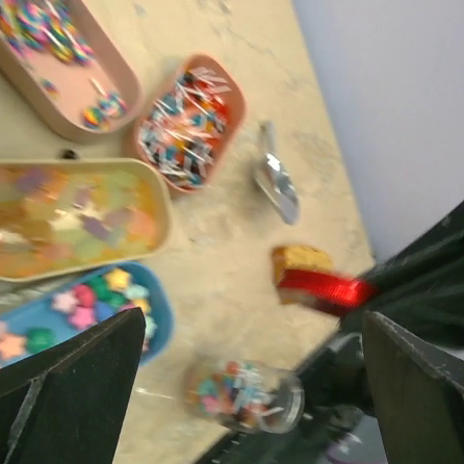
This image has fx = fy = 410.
forward gap from the fingertips along the tool axis to the blue tray seen at (34, 314) (millimetres) ... 120
TCP lateral offset to the blue tray seen at (34, 314) (millimetres) ... left 206
fingertip distance (the beige tray seen at (161, 213)) (millimetres) ... 325
